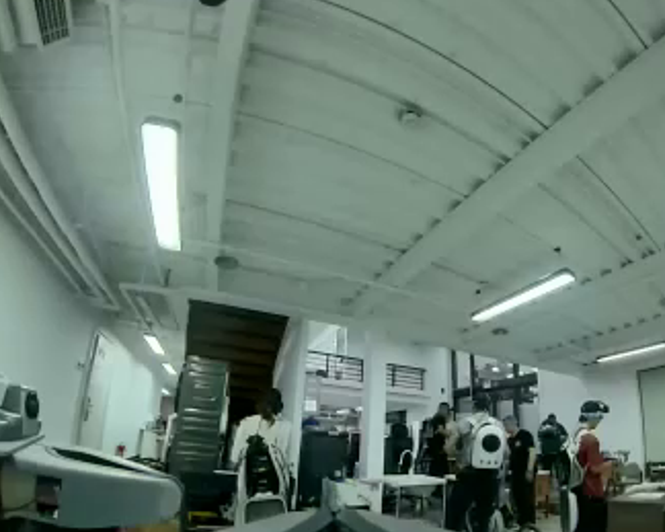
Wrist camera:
Give me the range from the camera to the point at (126, 317).
A: 2.13 meters
B: 7.47 meters
C: 3.99 meters
D: 13.98 meters
C
The point at (68, 192) or the point at (107, 233), farther from camera?
A: the point at (107, 233)
B: the point at (68, 192)
A
Please tell me the depth of the point at (526, 496) as seen from the camera.
A: 2.58 meters
B: 4.03 meters
A
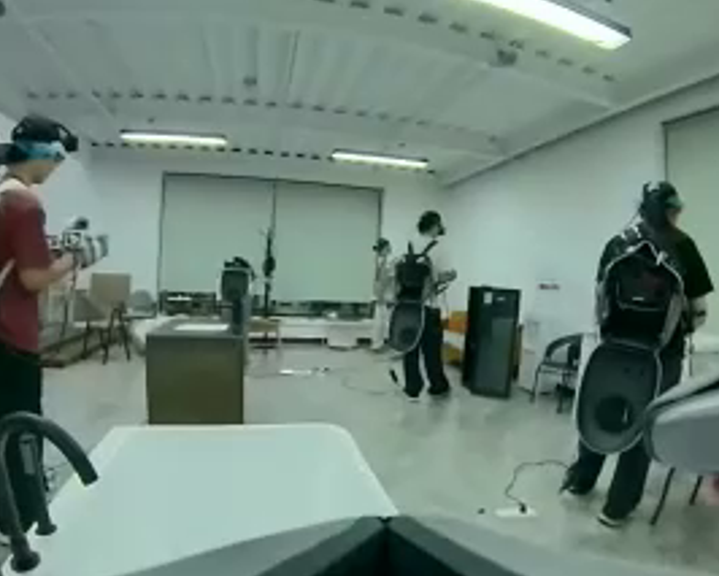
Give me the range from the camera to the point at (360, 504).
A: 1.67 meters
B: 0.89 meters
B
The point at (414, 474) or the point at (368, 193), farther from camera?
A: the point at (368, 193)
B: the point at (414, 474)
A
Please tell me the depth of the point at (136, 455) as seen from the camera.
A: 2.02 meters
B: 0.99 meters
B
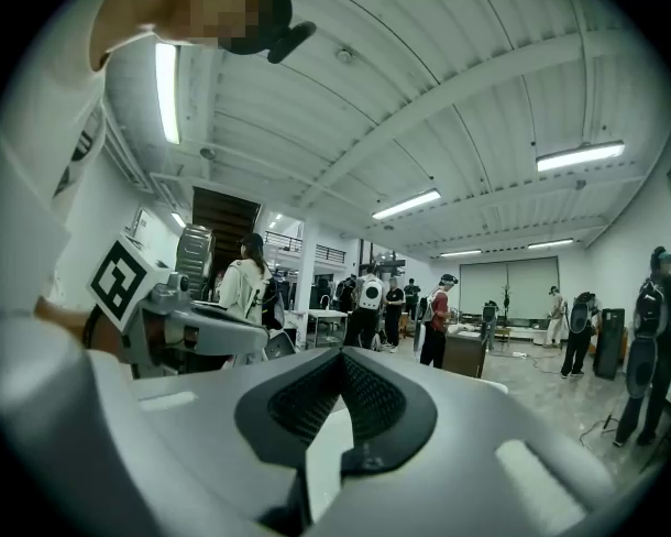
Give me the range from the camera to the point at (222, 221).
A: 3.01 meters
B: 0.29 meters
C: 1.38 meters
D: 0.63 meters
A
The point at (323, 326) or the point at (287, 113), farther from camera?
A: the point at (323, 326)
B: the point at (287, 113)
A
Please tell me the depth of the point at (323, 344) as seen from the camera.
A: 2.03 meters
B: 1.32 meters
C: 3.11 meters
C
